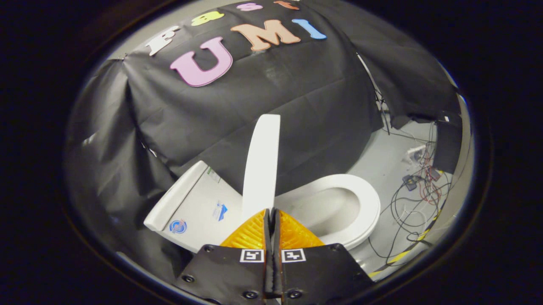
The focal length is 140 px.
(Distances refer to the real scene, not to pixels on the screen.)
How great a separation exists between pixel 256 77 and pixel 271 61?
0.450 feet

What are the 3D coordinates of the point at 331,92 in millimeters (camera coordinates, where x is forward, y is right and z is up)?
(666, 326, 428)

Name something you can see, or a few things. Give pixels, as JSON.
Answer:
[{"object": "white tank", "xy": [195, 203]}, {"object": "yellow-and-black tape strip", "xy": [407, 253]}, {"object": "seat ring", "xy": [367, 203]}, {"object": "open bowl", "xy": [322, 212]}]

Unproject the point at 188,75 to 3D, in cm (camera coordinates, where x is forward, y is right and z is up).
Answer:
(45.5, -41.6, 45.9)

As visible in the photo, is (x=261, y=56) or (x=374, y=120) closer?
(x=261, y=56)

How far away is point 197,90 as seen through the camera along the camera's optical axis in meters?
0.506

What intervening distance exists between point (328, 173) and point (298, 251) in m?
0.861

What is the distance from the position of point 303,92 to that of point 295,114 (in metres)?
0.147

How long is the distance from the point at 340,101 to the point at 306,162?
1.557 ft

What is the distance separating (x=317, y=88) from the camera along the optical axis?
63.7 cm

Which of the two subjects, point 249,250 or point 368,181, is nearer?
point 249,250

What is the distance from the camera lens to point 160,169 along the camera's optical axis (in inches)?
18.89

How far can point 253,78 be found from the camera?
0.548 meters

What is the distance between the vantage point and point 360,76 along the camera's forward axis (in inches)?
27.02

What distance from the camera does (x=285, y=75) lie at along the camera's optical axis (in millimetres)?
575

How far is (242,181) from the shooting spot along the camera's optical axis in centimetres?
72.2

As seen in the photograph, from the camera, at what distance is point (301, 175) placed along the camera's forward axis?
79.5cm
